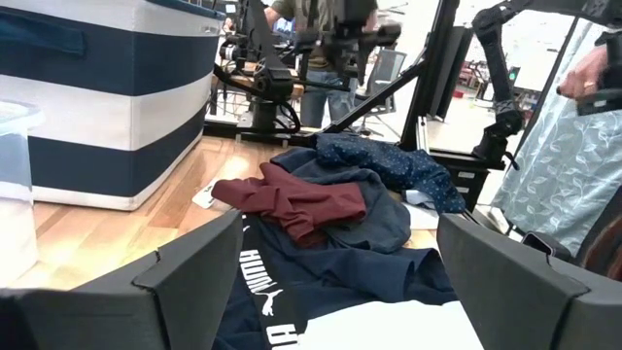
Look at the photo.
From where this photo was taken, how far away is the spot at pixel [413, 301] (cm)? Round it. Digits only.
30

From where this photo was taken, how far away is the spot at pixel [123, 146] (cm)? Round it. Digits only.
36

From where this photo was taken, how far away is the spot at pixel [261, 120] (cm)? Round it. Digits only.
80

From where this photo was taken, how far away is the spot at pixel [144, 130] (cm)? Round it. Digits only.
38

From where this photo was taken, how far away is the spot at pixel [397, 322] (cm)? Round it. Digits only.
28

